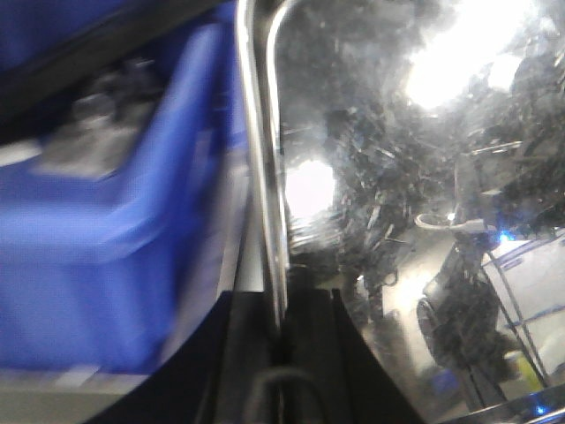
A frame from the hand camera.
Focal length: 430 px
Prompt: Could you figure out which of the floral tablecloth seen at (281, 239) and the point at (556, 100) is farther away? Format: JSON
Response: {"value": null}

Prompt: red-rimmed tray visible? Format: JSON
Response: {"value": false}

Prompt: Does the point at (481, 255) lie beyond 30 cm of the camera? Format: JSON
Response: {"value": false}

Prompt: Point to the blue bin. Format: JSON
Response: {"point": [98, 222]}

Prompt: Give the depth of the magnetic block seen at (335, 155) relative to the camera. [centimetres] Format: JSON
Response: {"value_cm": null}

